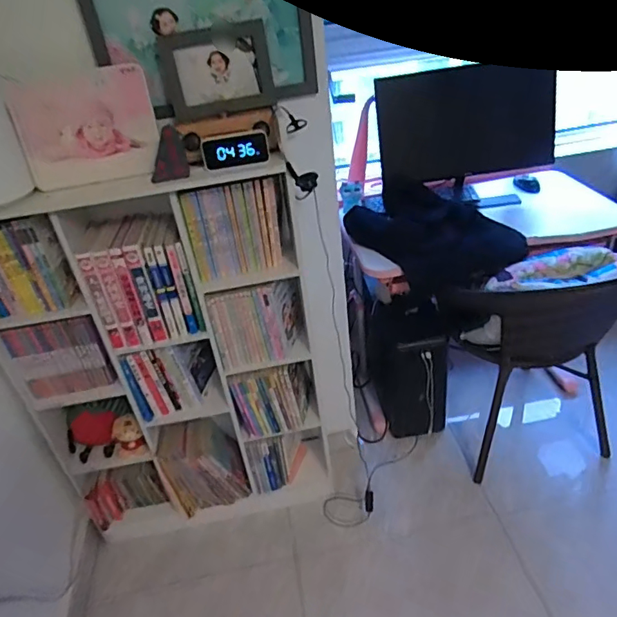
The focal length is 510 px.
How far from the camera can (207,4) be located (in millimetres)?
1033

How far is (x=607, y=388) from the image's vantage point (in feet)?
6.624

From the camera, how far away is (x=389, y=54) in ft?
5.798

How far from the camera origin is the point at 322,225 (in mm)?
1224

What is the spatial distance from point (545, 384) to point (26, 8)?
2011 millimetres

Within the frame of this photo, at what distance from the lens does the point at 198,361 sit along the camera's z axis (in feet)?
4.420

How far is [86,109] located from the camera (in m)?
1.219

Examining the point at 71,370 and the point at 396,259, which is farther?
the point at 396,259

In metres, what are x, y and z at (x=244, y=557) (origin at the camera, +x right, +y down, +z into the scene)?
(-0.188, 0.732, 1.493)

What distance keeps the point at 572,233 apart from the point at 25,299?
4.859 feet

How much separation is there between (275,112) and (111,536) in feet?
4.293

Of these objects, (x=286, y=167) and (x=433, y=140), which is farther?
(x=433, y=140)

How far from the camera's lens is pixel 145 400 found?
1317 mm

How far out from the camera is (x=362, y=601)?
53.80 inches

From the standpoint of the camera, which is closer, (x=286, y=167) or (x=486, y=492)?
(x=286, y=167)

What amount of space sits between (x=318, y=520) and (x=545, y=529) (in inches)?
25.85

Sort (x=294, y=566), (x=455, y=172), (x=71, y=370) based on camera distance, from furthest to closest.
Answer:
(x=455, y=172) → (x=294, y=566) → (x=71, y=370)

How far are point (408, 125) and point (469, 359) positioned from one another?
37.00 inches

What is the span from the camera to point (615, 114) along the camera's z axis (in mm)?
2110

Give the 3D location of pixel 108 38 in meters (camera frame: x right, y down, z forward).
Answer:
(-0.400, -0.540, 1.017)

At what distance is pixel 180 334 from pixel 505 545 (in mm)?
1085

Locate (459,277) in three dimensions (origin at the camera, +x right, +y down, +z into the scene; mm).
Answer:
(455, -94, 1529)

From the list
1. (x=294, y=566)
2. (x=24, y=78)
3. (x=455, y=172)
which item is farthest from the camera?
(x=455, y=172)
